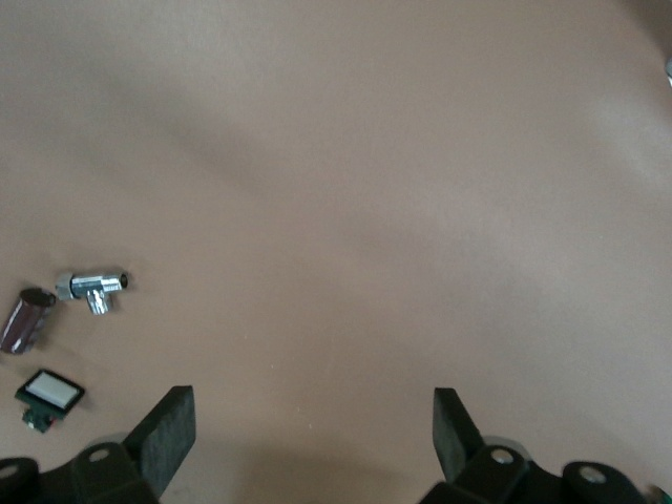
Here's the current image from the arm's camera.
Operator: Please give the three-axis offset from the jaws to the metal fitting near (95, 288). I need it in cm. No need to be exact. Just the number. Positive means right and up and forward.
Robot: (-22, 1, 21)
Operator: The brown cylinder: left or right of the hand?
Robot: left
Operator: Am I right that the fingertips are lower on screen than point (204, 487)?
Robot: no
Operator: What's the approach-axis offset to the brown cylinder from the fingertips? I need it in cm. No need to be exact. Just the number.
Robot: 21
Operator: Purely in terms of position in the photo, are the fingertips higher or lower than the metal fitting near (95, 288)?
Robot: lower
